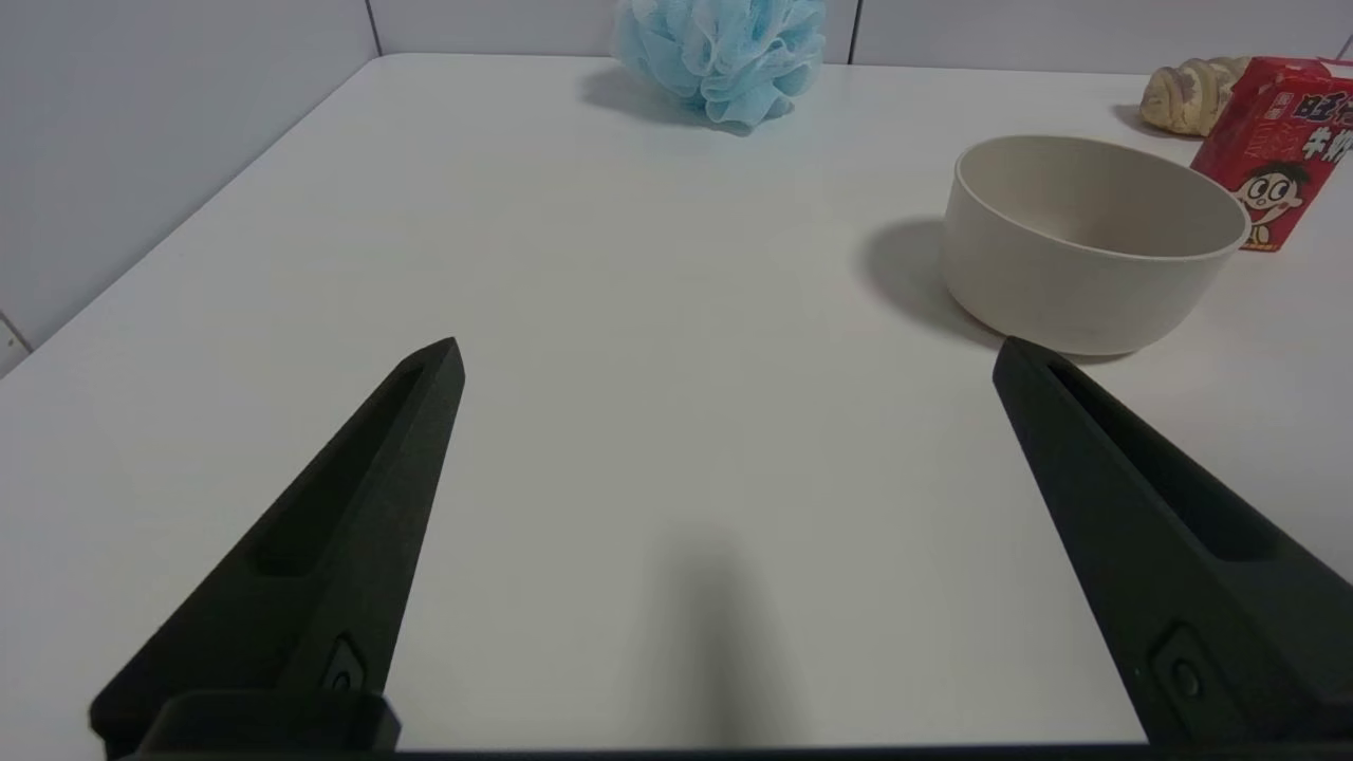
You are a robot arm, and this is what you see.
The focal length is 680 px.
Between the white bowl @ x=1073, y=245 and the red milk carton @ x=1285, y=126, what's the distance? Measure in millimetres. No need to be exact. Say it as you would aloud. one hundred seventy-two millimetres
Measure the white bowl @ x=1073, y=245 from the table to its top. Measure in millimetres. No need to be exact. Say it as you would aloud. fifty-seven millimetres
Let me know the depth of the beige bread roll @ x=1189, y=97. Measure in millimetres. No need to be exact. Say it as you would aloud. four hundred sixty-one millimetres
